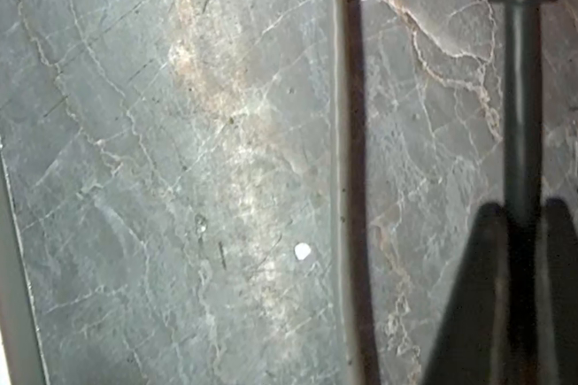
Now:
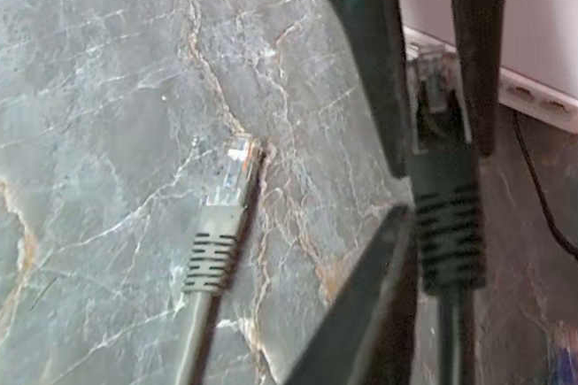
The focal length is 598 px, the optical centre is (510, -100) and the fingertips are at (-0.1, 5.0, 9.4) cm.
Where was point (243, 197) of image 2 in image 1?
out of view
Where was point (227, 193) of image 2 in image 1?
out of view
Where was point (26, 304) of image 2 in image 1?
[198, 7]
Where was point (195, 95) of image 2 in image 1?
out of view
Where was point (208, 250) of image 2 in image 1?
out of view
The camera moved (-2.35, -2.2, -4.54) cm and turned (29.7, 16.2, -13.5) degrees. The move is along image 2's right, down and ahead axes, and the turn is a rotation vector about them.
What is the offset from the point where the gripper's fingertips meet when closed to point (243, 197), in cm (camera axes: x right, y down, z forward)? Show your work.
In image 1: out of view, so can't triangulate
Depth by eye ≈ 19.5 cm
Right of the camera ≈ -8.7 cm
Down from the camera ≈ 9.1 cm
Offset = (right, down, depth) − fingertips = (-8.7, 9.1, 19.5) − (-0.1, 5.0, 9.4) = (-8.6, 4.1, 10.1) cm
Would the fingertips close on that exact spot? no
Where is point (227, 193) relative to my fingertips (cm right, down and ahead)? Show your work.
In image 1: out of view, so can't triangulate
Depth by eye ≈ 19.3 cm
Right of the camera ≈ -9.1 cm
Down from the camera ≈ 8.9 cm
Offset = (right, down, depth) − fingertips = (-9.1, 8.9, 19.3) − (-0.1, 5.0, 9.4) = (-9.0, 3.9, 9.9) cm
Would the fingertips close on that exact spot? no
